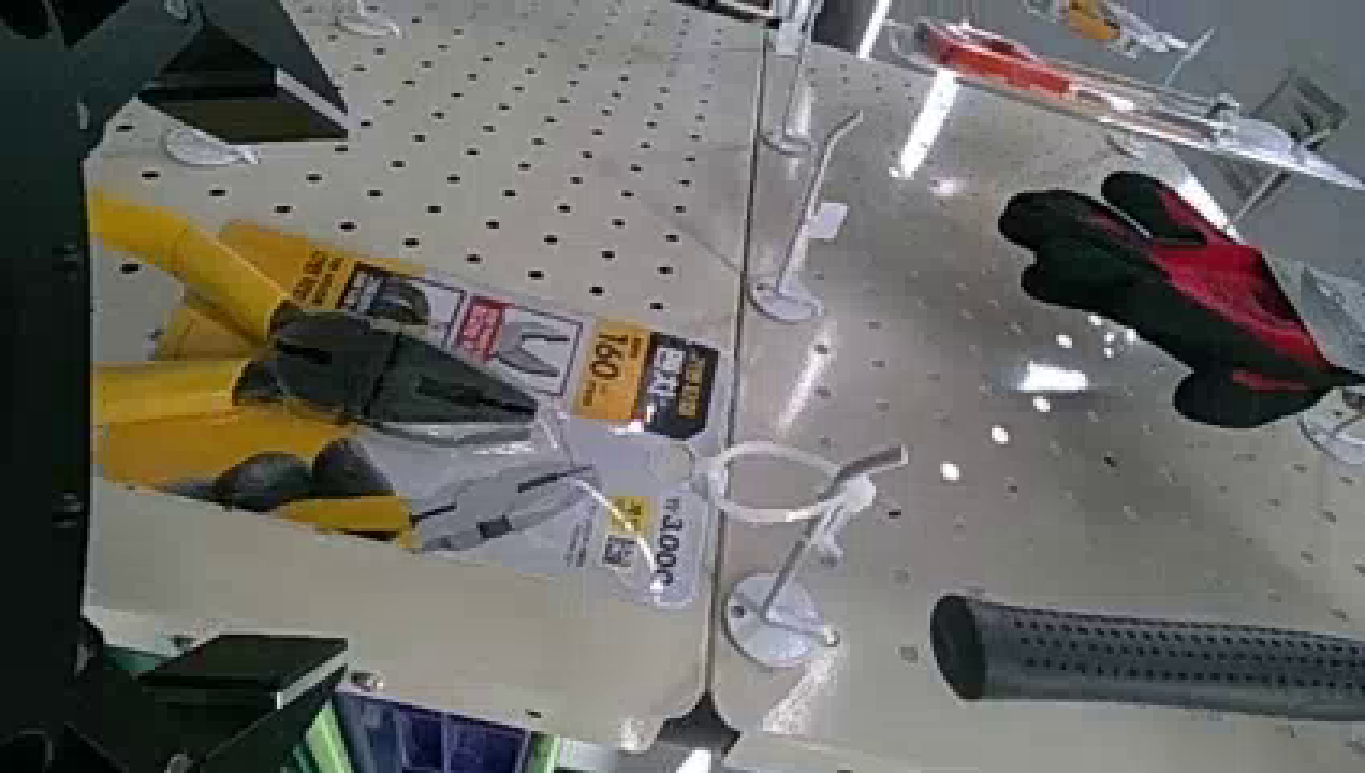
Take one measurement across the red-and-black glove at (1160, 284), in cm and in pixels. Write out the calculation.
Physical size: about 14.9 cm
Endpoints: (1045, 194), (1311, 403)
Size in the image = sqrt((1311 - 1045)^2 + (403 - 194)^2) = 338 px
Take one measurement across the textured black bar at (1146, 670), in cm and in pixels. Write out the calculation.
Physical size: about 2.0 cm
Endpoints: (1145, 703), (1150, 620)
Size in the image = sqrt((1150 - 1145)^2 + (703 - 620)^2) = 83 px
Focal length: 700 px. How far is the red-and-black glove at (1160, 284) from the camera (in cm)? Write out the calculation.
Depth = focal length * physical size / size in the image = 700 * 14.9 / 338 = 30.9 cm
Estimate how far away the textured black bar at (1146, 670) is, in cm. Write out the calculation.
Depth = focal length * physical size / size in the image = 700 * 2.0 / 83 = 16.9 cm
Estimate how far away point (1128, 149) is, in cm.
62.1
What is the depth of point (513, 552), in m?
0.156
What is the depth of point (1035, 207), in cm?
30.3
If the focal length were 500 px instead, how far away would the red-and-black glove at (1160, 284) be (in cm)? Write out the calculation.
Depth = focal length * physical size / size in the image = 500 * 14.9 / 338 = 22.0 cm
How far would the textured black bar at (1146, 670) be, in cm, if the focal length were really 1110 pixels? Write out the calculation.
Depth = focal length * physical size / size in the image = 1110 * 2.0 / 83 = 26.7 cm
